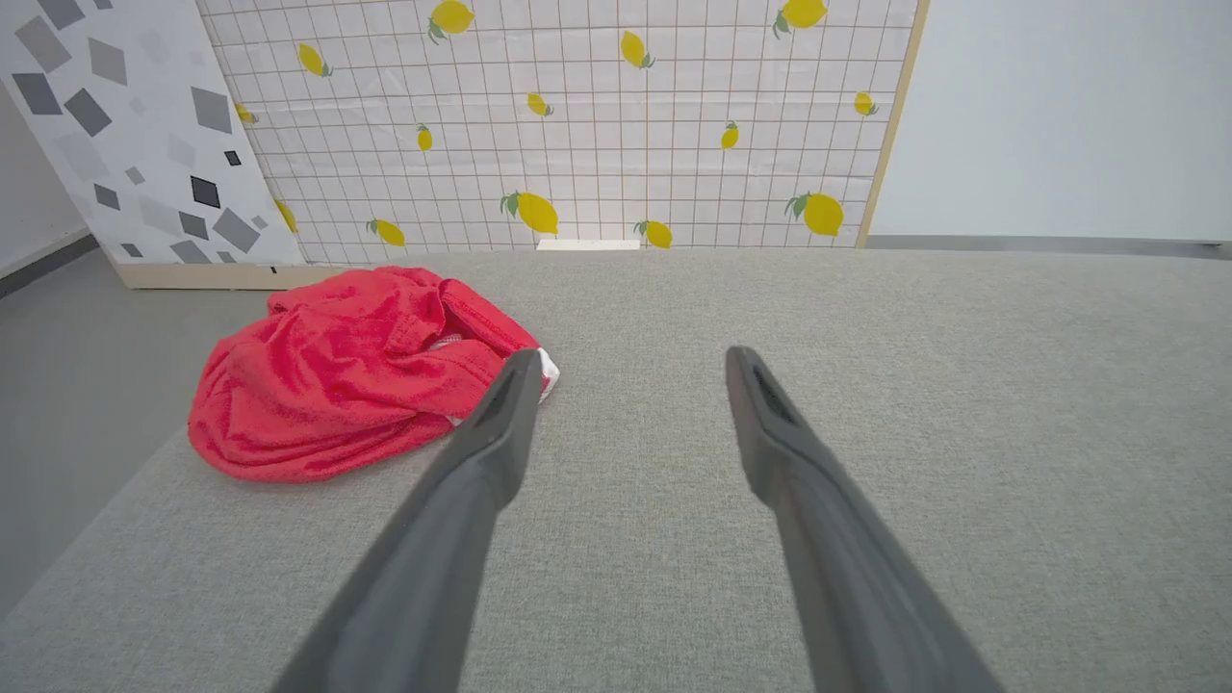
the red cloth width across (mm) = 196
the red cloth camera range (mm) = 265
